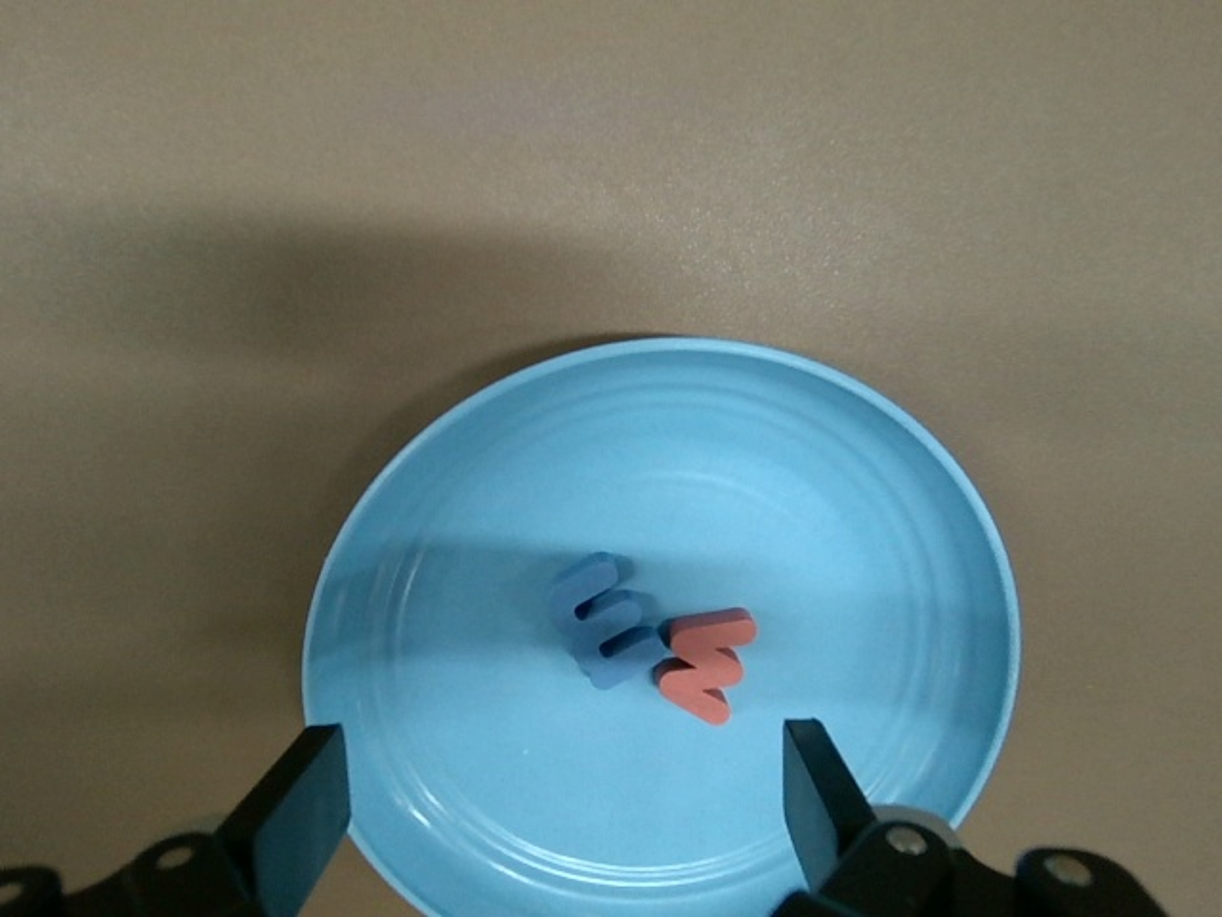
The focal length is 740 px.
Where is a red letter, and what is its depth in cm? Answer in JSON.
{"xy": [703, 663], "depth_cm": 21.4}
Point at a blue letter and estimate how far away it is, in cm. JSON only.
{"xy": [606, 623], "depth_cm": 21.0}
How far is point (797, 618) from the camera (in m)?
0.22
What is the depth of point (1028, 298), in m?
0.20
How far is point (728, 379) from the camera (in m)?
0.19
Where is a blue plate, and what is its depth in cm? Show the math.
Position in the image: (862, 497)
Edge pixels: (308, 628), (1020, 628)
Apparent span = 1020 - 308 = 712 px
True span ≈ 19.0 cm
Distance = focal length * true span / apparent span = 740 * 19.0 / 712 = 19.7 cm
